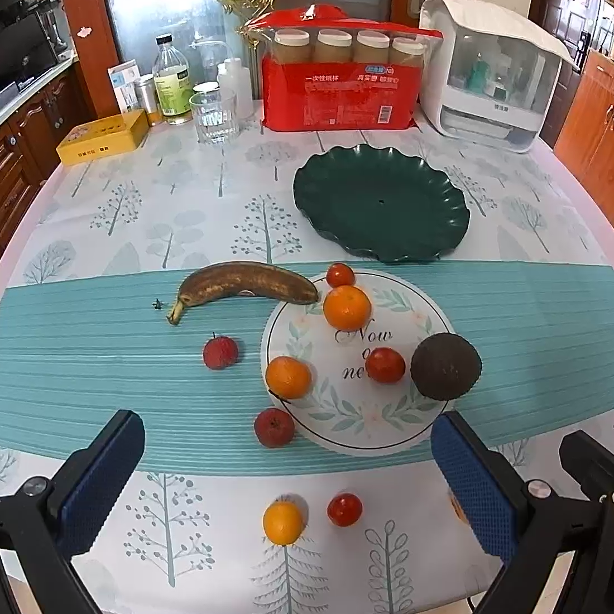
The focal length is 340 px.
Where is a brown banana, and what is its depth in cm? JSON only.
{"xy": [225, 279], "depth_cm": 34.5}
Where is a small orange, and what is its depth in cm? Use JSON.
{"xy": [346, 305], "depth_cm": 32.1}
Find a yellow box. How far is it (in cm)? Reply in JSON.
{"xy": [119, 133], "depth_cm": 52.8}
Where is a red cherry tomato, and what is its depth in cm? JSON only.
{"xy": [346, 509], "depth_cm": 23.5}
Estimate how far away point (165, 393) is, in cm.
31.3
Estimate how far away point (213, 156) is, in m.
0.525
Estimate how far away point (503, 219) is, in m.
0.435
